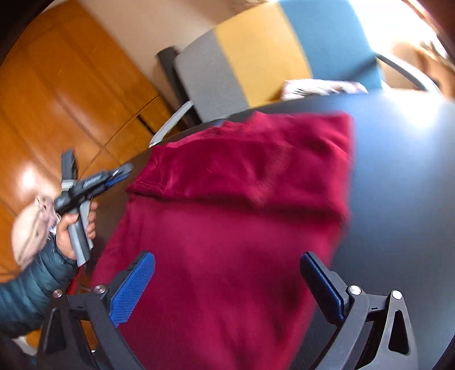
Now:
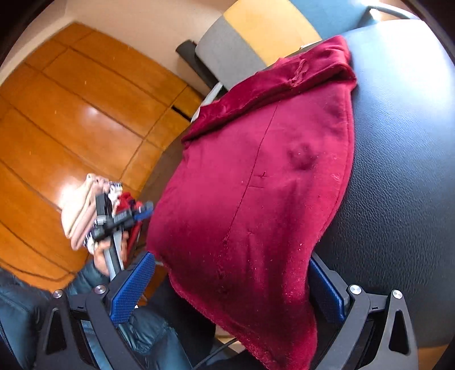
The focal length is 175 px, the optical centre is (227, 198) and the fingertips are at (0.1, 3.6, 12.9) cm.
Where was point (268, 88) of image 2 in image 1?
[224, 188]
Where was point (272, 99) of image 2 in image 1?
[228, 204]
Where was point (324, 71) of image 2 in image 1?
[307, 202]
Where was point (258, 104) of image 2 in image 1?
[209, 200]
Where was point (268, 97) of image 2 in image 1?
[223, 200]
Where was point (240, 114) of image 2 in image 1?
[189, 200]
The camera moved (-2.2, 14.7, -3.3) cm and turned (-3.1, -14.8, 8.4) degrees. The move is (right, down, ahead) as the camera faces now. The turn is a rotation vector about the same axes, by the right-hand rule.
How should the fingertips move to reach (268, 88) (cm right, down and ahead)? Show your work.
Match in image 1: (224, 188)
Lens distortion: too large to triangulate
Depth ≈ 23.2 cm
Right of the camera ≈ 6.6 cm
Down from the camera ≈ -17.3 cm
Offset = (right, down, depth) - fingertips = (6.6, -17.3, 23.2) - (0.1, 3.6, 12.9) = (6.5, -20.9, 10.3) cm
If I closed now, would that point be between the fingertips? no
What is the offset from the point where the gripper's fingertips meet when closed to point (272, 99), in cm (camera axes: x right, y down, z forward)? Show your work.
Match in image 1: (228, 204)
Lens distortion: too large to triangulate
Depth ≈ 23.5 cm
Right of the camera ≈ 7.0 cm
Down from the camera ≈ -15.4 cm
Offset = (right, down, depth) - fingertips = (7.0, -15.4, 23.5) - (0.1, 3.6, 12.9) = (6.9, -19.0, 10.6) cm
If I closed now, would that point be between the fingertips? no
